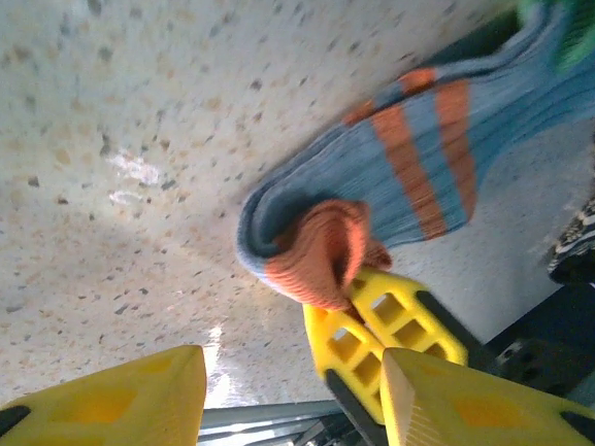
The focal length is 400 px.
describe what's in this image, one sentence Yellow gripper fingers are holding the orange end of a grey-blue sock with orange stripes, over a pale speckled surface.
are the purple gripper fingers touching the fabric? Yes, but they're yellow, not purple
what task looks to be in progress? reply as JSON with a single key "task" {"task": "handling a sock, possibly folding it or turning it out"}
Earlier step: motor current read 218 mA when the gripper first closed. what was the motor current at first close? 218 mA
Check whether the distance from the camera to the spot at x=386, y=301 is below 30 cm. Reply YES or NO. YES.
